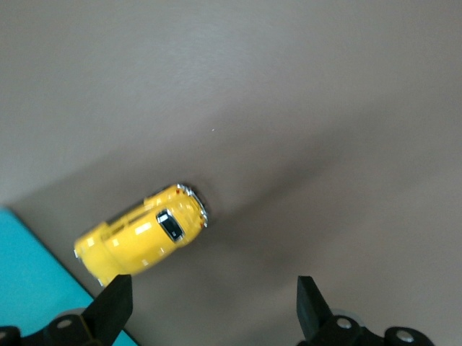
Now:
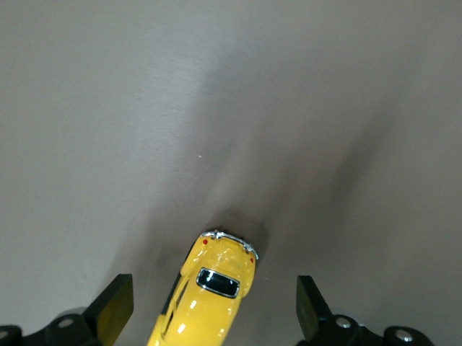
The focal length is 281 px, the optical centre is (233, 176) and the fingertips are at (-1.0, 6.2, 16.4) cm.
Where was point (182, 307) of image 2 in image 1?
[133, 227]
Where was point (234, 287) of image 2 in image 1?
[178, 234]
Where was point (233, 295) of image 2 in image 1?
[175, 240]
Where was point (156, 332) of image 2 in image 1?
[94, 234]
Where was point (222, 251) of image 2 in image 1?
[185, 206]
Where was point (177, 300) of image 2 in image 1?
[131, 220]
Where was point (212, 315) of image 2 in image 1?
[149, 247]
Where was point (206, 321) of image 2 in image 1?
[141, 248]
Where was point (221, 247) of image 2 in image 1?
[187, 203]
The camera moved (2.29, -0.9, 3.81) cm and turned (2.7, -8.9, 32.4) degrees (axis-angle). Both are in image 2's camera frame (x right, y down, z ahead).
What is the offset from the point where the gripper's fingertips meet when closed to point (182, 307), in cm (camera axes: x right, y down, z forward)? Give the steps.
In image 1: (133, 227)
Lens distortion: small
Corrected for the turn = (133, 227) rotated by (-2.7, 8.9, -32.4) degrees = (222, 271)
Disparity in x = 222 - 182 = 40 px
Pixels from centre = 222 - 233 = -11 px
Depth = (focal length · move right - pixels from centre · move ahead) / disparity = (281 · 2.29 - (-11) · 3.81) / 40 = (643.49 - (-41.91)) / 40 = 685.4 / 40 = 17.1 cm
Right of the camera = (x - centre x) · depth / focal length = (182 - 233) · 17.1 / 281 = -3.1 cm
Down from the camera = (y - centre y) · depth / focal length = (307 - 176) · 17.1 / 281 = 8.0 cm
Offset = (right, down, depth) - fingertips = (-3.1, 8.0, 17.1) - (-1.0, 6.2, 16.4) = (-2.1, 1.8, 0.7) cm
Between the fingers? no
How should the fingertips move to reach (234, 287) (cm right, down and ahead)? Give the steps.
In image 1: (178, 234)
Lens distortion: small
Corrected for the turn = (178, 234) rotated by (-2.7, 8.9, -32.4) degrees = (263, 255)
Disparity in y = 255 - 287 = -32 px
Pixels from centre = 255 - 176 = 79 px
Depth = (focal length · move down - pixels from centre · move ahead) / disparity = (281 · (-0.9) - 79 · 3.81) / (-32) = (-252.9 - 300.99) / (-32) = -553.89 / (-32) = 17.3 cm
Right of the camera = (x - centre x) · depth / focal length = (234 - 233) · 17.3 / 281 = 0.1 cm
Down from the camera = (y - centre y) · depth / focal length = (287 - 176) · 17.3 / 281 = 6.8 cm
Offset = (right, down, depth) - fingertips = (0.1, 6.8, 17.3) - (-1.0, 6.2, 16.4) = (1.1, 0.6, 0.9) cm
Between the fingers? maybe
